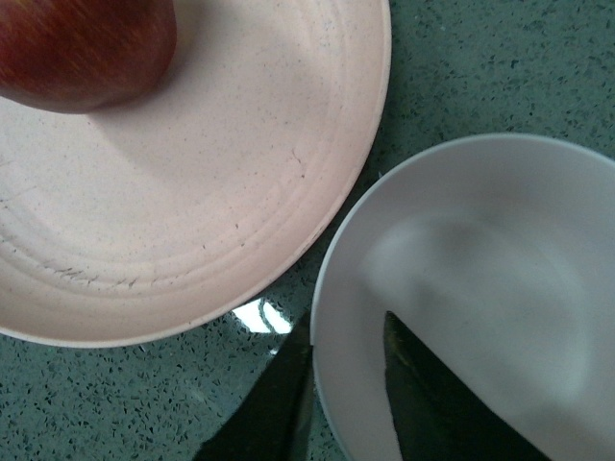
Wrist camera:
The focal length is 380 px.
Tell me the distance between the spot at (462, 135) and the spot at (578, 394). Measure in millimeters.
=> Just about 108 millimeters.
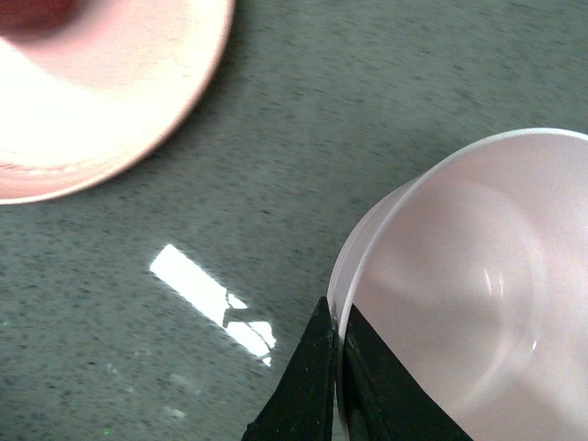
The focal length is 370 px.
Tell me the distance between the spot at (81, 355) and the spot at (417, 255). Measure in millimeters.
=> Just about 177 millimeters.
